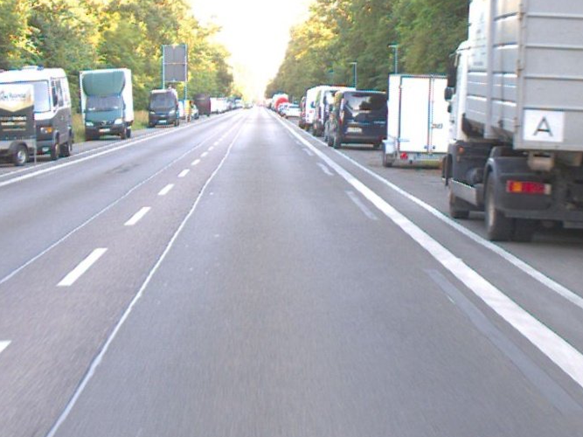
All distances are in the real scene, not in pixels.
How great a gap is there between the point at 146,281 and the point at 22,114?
27288mm

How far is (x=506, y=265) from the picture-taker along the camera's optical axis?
1416 centimetres

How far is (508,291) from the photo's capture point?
12162mm

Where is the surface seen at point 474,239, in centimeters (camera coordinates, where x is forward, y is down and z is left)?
(1672, 24, -215)

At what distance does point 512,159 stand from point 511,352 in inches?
303

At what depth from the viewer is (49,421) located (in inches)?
276

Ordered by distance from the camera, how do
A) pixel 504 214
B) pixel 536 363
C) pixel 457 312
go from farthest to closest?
pixel 504 214 > pixel 457 312 > pixel 536 363

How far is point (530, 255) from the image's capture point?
1504 cm

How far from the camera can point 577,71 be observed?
14423 millimetres

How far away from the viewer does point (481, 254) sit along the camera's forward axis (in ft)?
49.5

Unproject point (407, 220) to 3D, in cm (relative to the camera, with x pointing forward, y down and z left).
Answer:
(1941, 3, -159)

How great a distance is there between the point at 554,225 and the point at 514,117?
1574 mm

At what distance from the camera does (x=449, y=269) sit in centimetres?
1356

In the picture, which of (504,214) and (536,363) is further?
(504,214)

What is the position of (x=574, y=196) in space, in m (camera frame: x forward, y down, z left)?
(15.64, -0.24, -3.13)

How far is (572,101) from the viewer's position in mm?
14447

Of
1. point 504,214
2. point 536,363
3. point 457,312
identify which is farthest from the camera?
point 504,214

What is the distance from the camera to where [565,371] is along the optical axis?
848cm

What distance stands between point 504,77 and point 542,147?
1479 mm

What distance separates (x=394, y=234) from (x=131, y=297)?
608 cm

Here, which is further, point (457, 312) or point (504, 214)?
point (504, 214)

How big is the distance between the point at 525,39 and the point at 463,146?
16.6 ft
